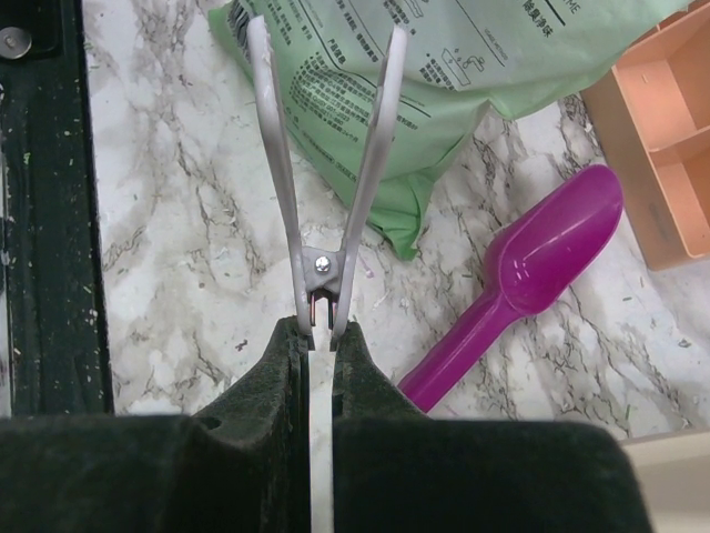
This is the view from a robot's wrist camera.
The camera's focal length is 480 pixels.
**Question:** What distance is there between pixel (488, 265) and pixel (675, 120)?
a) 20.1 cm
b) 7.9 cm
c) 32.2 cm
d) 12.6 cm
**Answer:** a

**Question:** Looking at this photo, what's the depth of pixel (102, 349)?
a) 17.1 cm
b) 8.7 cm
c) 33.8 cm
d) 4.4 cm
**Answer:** c

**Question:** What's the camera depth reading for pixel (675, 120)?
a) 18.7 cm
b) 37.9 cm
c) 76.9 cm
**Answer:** b

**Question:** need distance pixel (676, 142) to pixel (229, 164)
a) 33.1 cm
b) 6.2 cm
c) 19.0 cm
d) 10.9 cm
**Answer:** a

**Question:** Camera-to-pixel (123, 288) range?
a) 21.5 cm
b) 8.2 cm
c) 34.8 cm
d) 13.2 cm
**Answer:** c

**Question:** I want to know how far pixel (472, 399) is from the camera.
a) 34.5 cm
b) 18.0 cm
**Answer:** a

